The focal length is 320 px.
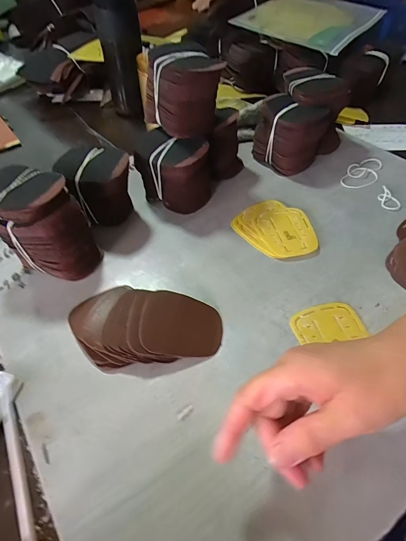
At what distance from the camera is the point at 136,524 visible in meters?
0.24

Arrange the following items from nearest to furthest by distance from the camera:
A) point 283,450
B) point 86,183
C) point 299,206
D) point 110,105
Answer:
point 283,450
point 86,183
point 299,206
point 110,105

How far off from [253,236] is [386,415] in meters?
0.27

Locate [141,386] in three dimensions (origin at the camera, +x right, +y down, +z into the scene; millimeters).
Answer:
(-59, 110, 307)

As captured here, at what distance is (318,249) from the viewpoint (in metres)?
0.41

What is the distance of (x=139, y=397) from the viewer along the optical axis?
30.1cm

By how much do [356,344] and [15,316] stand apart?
33.9cm

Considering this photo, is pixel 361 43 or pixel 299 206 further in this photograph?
pixel 361 43

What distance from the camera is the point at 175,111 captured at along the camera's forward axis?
0.39m

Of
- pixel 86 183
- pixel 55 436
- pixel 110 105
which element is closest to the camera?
pixel 55 436

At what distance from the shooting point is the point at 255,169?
1.748ft

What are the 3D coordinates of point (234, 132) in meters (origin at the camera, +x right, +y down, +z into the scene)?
(0.047, -0.206, 0.484)

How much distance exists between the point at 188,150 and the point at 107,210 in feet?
0.42

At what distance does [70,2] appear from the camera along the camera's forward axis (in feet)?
2.90

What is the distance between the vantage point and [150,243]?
1.393 feet

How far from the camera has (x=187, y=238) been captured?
43.2cm

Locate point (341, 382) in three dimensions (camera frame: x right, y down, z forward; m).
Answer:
(0.086, 0.070, 0.202)

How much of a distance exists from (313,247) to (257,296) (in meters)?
0.11

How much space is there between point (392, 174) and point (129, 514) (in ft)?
1.80

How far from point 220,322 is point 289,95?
0.37m

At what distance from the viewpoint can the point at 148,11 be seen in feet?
4.12
